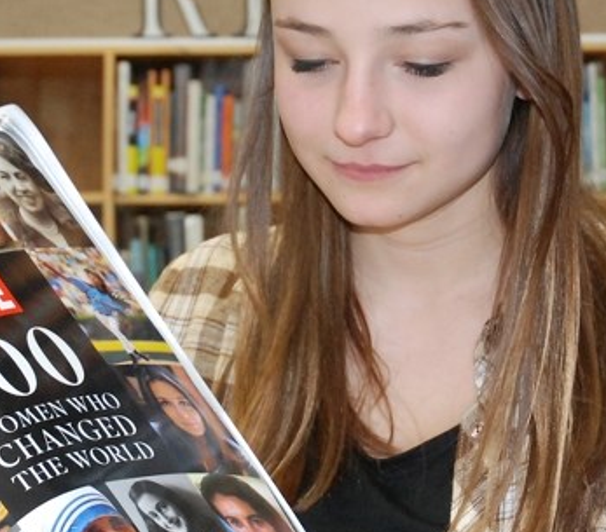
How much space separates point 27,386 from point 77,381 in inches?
1.1

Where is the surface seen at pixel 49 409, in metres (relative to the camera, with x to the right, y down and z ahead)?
(-0.12, 0.07, 0.79)

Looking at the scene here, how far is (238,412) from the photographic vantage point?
4.78 ft

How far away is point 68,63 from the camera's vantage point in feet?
13.8

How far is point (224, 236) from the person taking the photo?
1672 mm

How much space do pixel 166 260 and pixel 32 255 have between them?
10.6 ft

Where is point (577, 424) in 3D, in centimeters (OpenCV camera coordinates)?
(22, 13, 132)

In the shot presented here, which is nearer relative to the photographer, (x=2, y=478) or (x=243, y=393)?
(x=2, y=478)

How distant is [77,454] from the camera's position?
2.62ft

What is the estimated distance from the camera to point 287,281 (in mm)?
1515

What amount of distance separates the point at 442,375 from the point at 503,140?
0.73ft

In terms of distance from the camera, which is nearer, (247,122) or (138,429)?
(138,429)

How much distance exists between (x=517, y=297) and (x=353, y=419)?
0.18m

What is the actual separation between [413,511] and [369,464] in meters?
0.06

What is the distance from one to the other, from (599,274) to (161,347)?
69 cm

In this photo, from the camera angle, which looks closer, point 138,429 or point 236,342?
point 138,429

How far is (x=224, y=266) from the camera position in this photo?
165cm

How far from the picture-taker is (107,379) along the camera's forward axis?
81 cm

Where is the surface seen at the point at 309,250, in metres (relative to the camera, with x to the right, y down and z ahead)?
(0.01, -0.01, 1.52)

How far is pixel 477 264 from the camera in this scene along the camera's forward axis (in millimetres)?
1491

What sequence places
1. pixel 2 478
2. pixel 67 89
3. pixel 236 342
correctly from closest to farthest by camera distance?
1. pixel 2 478
2. pixel 236 342
3. pixel 67 89

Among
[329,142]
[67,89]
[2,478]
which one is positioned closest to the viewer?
[2,478]

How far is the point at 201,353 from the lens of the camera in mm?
1576
